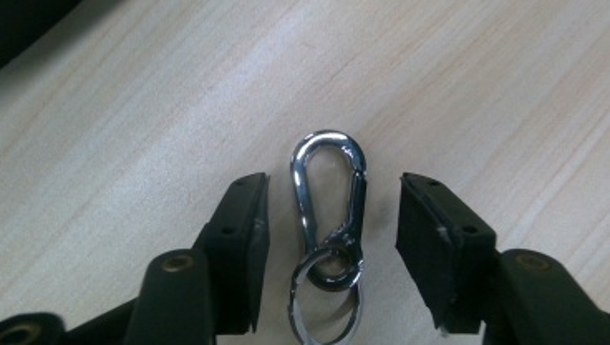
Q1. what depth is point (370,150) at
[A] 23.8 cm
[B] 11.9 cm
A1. [B]

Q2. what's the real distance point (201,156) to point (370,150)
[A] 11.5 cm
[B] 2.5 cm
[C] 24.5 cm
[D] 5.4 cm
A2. [D]

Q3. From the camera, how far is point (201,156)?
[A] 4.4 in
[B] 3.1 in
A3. [A]

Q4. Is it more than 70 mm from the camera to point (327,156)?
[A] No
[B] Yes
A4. [B]

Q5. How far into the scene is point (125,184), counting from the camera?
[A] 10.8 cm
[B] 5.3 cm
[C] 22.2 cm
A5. [A]

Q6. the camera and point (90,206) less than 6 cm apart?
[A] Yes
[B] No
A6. [B]

